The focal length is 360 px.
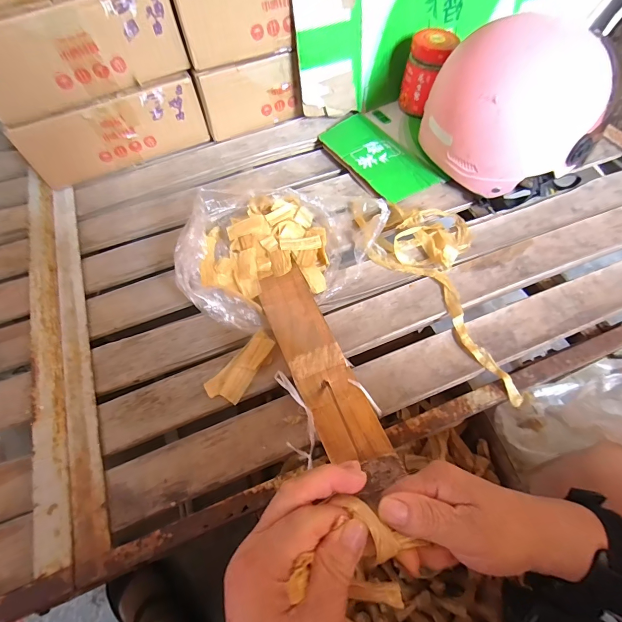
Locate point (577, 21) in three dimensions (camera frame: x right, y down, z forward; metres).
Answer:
(0.869, -0.945, 1.159)

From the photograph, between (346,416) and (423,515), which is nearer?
(423,515)

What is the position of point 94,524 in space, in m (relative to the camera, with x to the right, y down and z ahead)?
(-0.207, 0.205, 0.341)

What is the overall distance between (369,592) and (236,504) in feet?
0.577

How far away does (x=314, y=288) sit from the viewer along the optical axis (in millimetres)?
431

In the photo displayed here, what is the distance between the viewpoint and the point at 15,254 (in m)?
0.509

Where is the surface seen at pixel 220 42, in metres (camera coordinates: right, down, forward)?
(-0.125, -0.371, 0.492)

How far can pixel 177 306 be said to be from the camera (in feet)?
1.525

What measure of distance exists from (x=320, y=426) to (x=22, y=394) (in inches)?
13.60

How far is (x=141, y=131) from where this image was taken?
0.552m

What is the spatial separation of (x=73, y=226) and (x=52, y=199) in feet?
0.261

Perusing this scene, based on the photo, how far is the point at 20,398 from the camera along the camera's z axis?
1.324 ft

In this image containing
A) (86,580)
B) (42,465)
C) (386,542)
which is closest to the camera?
(386,542)

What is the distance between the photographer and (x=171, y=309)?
46.3 centimetres

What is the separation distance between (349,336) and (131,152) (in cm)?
46.3

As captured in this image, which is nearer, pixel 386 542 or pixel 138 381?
pixel 386 542

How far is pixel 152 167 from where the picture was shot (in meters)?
0.588

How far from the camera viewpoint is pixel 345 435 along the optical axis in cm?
34.3

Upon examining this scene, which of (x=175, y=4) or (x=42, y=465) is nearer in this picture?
(x=42, y=465)

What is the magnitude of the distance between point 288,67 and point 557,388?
0.791 meters

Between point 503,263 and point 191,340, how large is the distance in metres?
0.405

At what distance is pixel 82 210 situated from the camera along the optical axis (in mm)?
550

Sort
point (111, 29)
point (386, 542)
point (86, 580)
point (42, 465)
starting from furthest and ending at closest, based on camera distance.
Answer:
point (111, 29), point (42, 465), point (86, 580), point (386, 542)
